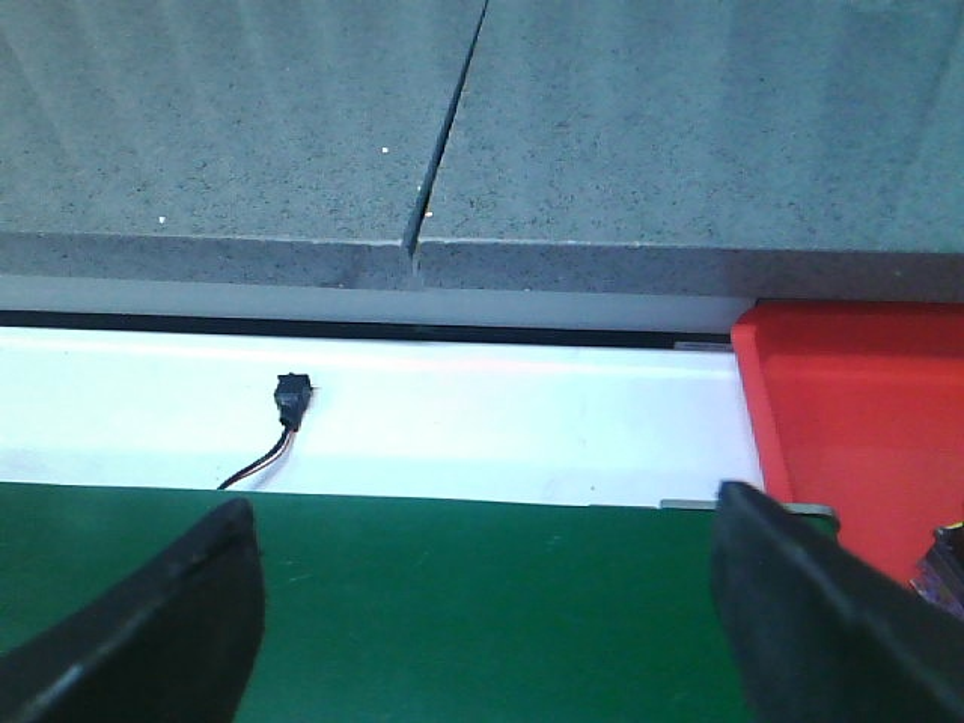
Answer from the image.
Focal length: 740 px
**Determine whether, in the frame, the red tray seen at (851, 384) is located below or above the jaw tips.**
above

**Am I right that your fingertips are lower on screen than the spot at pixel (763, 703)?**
no

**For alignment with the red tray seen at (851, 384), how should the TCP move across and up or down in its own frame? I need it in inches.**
9.2 inches right, 4.8 inches down

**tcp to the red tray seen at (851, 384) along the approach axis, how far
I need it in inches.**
13.6 inches

